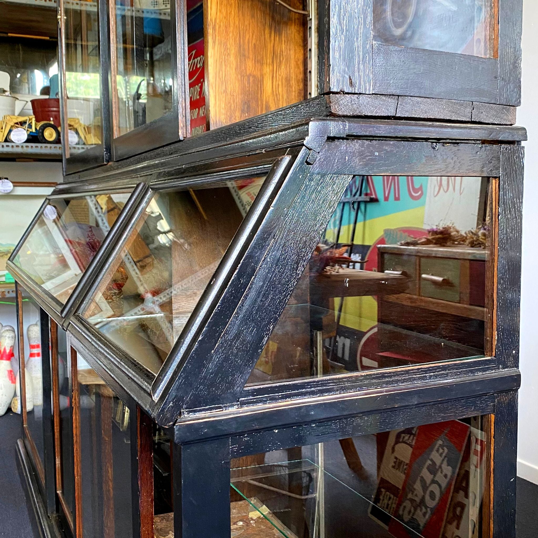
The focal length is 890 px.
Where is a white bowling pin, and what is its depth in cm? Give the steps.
Position in the image: (34, 362)
Endpoints: (33, 323), (37, 405)
Size in pixels = √((37 − 33)² + (405 − 323)²) = 82 px
True size ≈ 34.6 cm
Depth = focal length × true size / size in pixels = 890 × 34.6 / 82 = 375.5 cm
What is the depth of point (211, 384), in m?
1.618
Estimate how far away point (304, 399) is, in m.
1.678
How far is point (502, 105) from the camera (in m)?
1.841
